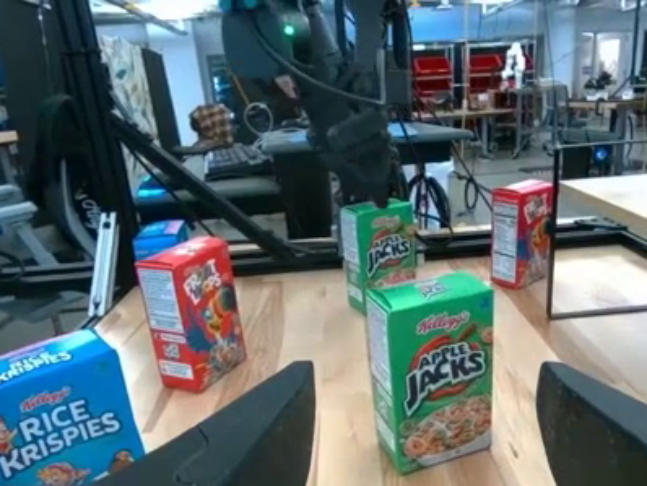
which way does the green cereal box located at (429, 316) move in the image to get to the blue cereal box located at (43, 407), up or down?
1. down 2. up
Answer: 1
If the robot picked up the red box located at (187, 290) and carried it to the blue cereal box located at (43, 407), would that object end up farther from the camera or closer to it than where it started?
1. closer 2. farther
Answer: 1
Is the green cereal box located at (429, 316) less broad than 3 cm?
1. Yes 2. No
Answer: 2
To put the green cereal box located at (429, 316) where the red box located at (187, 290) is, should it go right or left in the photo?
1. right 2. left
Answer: 2
